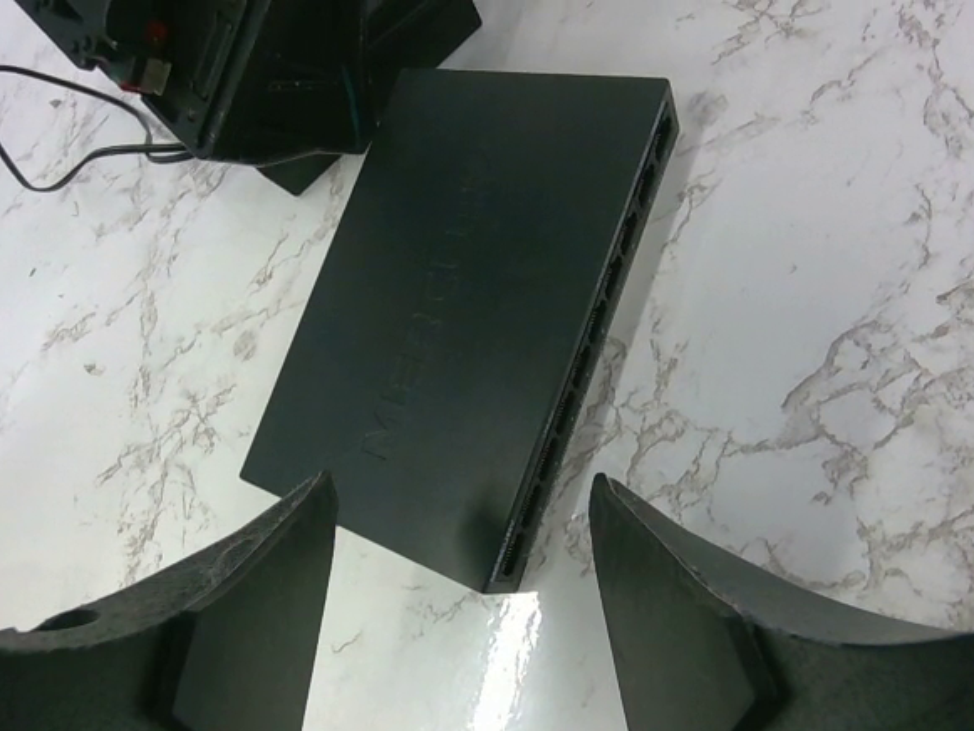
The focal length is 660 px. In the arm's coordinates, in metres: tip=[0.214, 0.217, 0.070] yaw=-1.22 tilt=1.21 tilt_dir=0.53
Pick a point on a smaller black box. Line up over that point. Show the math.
Smaller black box: at (433, 384)
Where the gripper would land: (520, 515)
Gap right in the picture ~ -0.025 m
Gap up in the picture ~ 0.041 m
Picture right, in the arm's axes = (cos(yaw), sin(yaw)) = (cos(-1.22), sin(-1.22)) = (0.344, -0.939)
Picture up, in the arm's axes = (-sin(yaw), cos(yaw)) = (0.939, 0.344)
Move = gap right * picture right + gap up * picture up = -0.025 * (0.344, -0.939) + 0.041 * (0.939, 0.344) = (0.030, 0.038) m
Target = tip + move = (0.214, 0.217) + (0.030, 0.038) = (0.244, 0.255) m
Distance to move = sqrt(0.030**2 + 0.038**2) = 0.048 m
Lined up already (within 0.02 m)? 0.048 >= 0.02, so no
